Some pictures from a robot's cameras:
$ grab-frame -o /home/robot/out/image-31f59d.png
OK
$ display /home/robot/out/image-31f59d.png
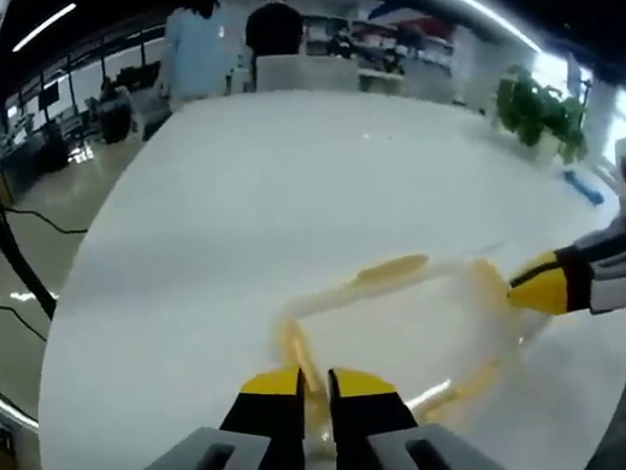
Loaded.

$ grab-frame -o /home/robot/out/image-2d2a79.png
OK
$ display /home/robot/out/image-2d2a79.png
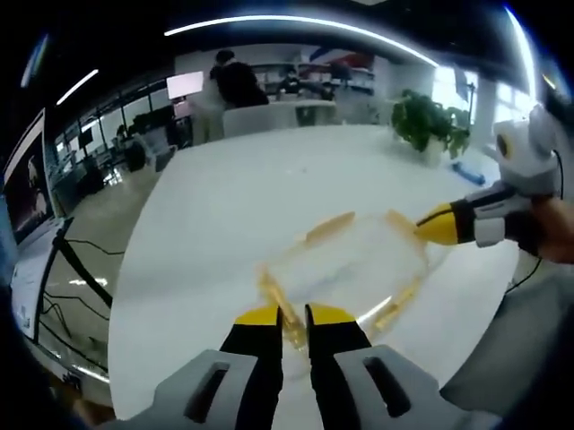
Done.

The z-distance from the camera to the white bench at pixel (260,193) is 45.9 cm.
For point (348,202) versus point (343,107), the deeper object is point (343,107).
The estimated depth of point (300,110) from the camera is 325.6 cm.
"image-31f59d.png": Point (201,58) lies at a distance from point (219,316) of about 207.8 cm.
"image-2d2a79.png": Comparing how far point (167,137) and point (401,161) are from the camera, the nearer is point (401,161).
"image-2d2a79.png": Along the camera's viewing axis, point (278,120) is 100.0 cm out.
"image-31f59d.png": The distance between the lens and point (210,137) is 45.8 cm.
